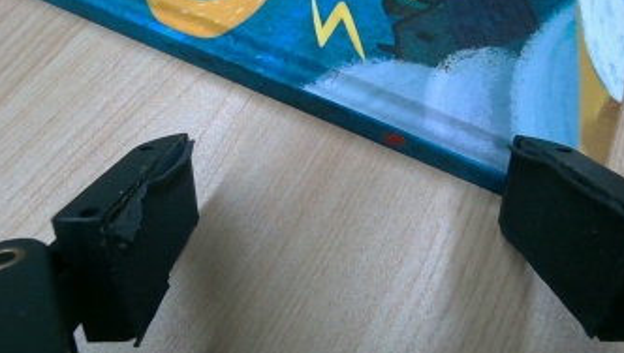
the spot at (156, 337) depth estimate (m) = 0.094
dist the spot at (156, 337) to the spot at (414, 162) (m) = 0.077
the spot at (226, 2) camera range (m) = 0.123
